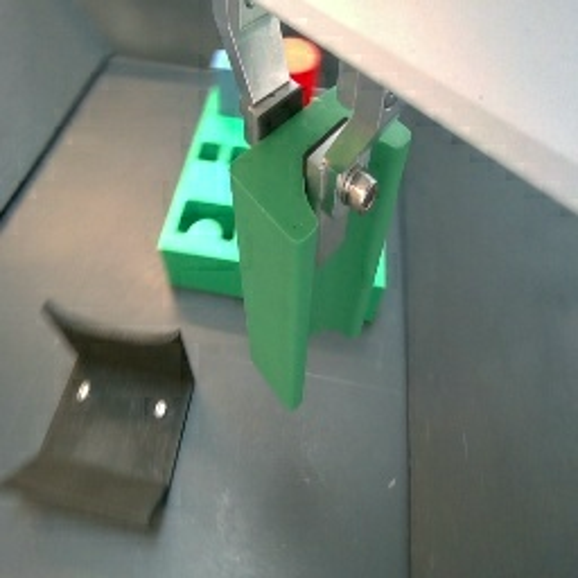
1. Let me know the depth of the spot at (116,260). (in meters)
approx. 0.408 m
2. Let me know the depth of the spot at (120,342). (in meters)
approx. 0.304 m
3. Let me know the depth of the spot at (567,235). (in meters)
approx. 0.284 m
